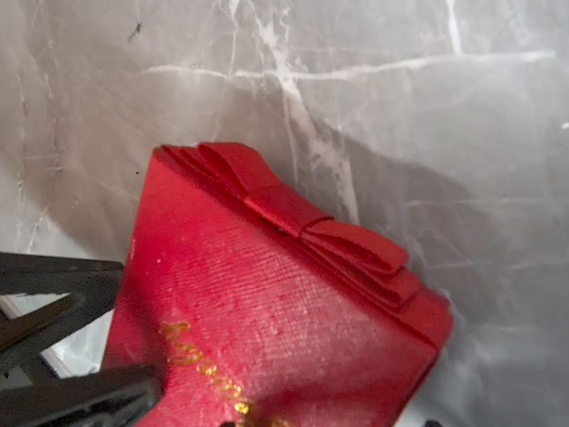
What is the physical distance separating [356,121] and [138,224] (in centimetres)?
6.6

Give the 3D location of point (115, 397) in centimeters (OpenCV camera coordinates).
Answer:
(-4.3, 4.4, 10.5)

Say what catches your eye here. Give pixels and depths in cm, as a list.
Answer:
- lid (279, 340): 8.8 cm

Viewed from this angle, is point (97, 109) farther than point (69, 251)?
No

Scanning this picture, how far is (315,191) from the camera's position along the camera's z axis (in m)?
0.120

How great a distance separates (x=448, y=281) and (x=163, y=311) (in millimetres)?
78

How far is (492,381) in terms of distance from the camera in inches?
3.79

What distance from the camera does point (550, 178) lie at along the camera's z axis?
0.084m

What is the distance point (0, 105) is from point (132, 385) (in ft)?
0.594

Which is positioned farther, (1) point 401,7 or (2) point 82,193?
(2) point 82,193

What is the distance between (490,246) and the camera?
0.093 m

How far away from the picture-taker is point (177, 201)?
0.103m

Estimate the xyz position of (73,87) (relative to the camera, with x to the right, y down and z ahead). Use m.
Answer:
(-0.090, -0.051, 0.182)

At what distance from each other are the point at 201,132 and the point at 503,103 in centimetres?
9.9

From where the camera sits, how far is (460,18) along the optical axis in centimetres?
9.2

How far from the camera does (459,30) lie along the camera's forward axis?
0.301ft

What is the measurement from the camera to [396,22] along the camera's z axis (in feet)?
0.329

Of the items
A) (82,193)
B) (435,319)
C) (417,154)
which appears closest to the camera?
(435,319)
